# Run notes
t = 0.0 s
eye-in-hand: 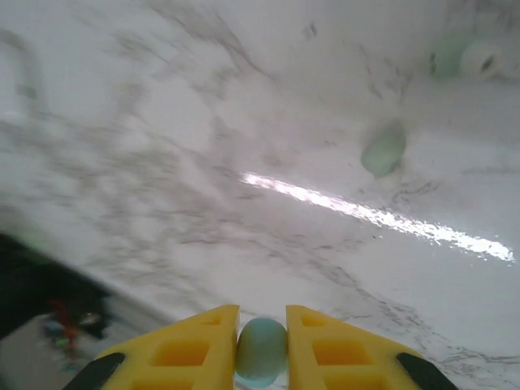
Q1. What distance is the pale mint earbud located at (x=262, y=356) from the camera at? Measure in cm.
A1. 8.2 centimetres

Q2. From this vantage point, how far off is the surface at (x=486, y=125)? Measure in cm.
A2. 13.1 centimetres

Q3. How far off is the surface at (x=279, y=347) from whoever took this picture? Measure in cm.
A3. 8.4 centimetres

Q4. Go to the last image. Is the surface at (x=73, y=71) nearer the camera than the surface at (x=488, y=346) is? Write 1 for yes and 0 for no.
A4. 0

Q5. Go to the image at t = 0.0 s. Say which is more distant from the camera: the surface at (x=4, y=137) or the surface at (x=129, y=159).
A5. the surface at (x=4, y=137)

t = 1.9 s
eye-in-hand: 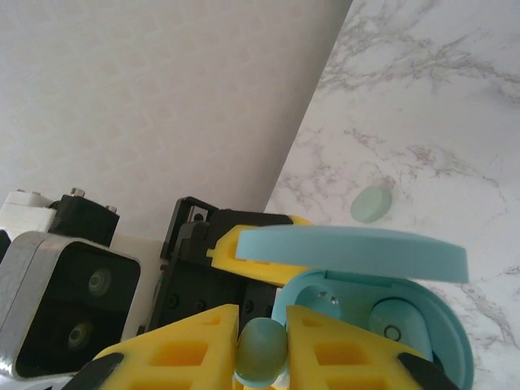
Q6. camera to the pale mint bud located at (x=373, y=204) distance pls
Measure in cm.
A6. 47.2 centimetres

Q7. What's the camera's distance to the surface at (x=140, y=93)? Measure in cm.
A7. 58.6 centimetres

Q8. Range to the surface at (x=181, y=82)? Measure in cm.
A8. 61.5 centimetres

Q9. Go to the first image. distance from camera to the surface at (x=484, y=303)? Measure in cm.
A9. 15.8 centimetres

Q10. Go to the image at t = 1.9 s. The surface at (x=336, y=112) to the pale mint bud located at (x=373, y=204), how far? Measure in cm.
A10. 21.8 centimetres

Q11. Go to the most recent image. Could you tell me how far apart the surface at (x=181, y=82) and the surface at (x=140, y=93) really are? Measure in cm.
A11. 8.1 centimetres

